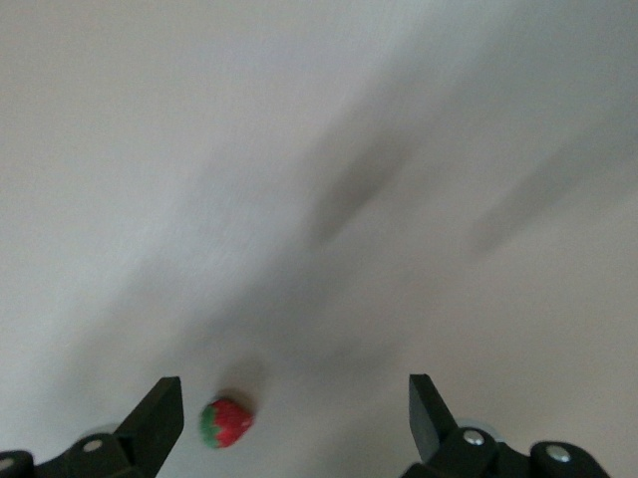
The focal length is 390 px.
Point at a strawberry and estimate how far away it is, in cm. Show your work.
Position in the image: (224, 422)
Edge pixels: (206, 441), (239, 404)
Size in pixels = √((239 - 206)² + (441 - 404)²) = 50 px
Real size ≈ 3.2 cm
Depth = focal length · real size / size in pixels = 390 · 3.2 / 50 = 25.0 cm
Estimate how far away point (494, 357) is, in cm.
23.6
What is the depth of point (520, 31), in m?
0.17
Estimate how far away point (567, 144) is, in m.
0.18
